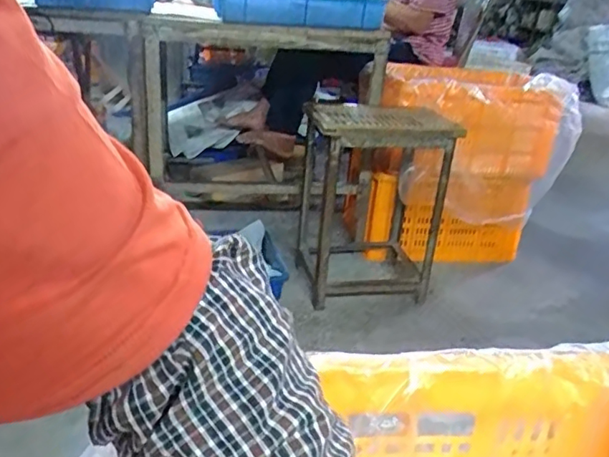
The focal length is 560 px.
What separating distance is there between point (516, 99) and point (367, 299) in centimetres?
69.0

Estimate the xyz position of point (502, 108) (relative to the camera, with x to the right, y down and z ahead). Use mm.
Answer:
(563, -341, 1592)

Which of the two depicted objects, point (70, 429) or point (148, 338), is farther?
point (70, 429)

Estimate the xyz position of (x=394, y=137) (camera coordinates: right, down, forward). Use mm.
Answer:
(198, -199, 1231)

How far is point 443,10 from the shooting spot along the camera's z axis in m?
1.82

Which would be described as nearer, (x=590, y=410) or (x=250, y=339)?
(x=250, y=339)

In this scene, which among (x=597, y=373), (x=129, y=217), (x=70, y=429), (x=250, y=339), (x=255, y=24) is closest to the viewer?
(x=129, y=217)

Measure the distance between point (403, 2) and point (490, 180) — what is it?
655 mm

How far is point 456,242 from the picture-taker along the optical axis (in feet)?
5.60

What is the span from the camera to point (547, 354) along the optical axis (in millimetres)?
383

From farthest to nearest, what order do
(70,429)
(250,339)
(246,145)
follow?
(246,145) > (70,429) > (250,339)

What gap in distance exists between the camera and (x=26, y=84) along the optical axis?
182 mm

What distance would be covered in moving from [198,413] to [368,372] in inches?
5.94

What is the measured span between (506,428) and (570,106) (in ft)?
4.15

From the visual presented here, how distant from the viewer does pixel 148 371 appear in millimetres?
228

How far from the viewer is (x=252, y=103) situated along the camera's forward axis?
218.6 centimetres

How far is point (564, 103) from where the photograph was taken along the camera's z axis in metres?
1.48

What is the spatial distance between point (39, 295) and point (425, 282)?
1.32 metres

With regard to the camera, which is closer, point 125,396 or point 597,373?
point 125,396

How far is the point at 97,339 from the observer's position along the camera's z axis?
0.697ft

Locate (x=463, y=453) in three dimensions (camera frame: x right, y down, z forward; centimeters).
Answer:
(11.4, 16.1, 40.0)

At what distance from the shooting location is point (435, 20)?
5.879 ft

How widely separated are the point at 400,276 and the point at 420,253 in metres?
0.18
